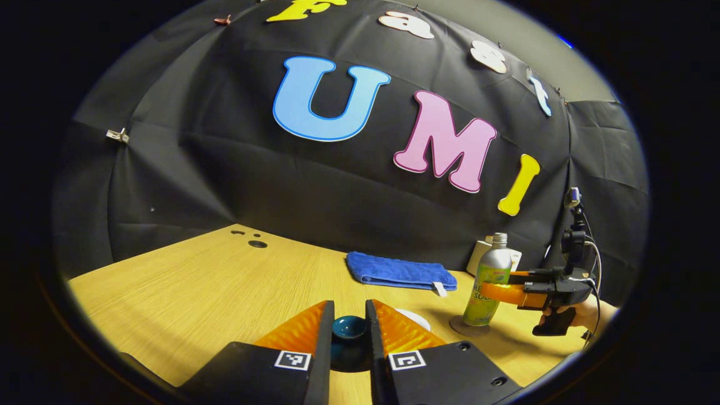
**How far from the camera would you say the lid located at (x=350, y=327) is? Answer in cm.**
Approximately 10.4 cm.

**What's the depth to point (x=329, y=104)? Answer in cm.**
Approximately 54.2 cm.

**How far is it from point (x=315, y=136) over to the lid located at (x=350, y=327)? Answer in cm.**
Approximately 56.8 cm.

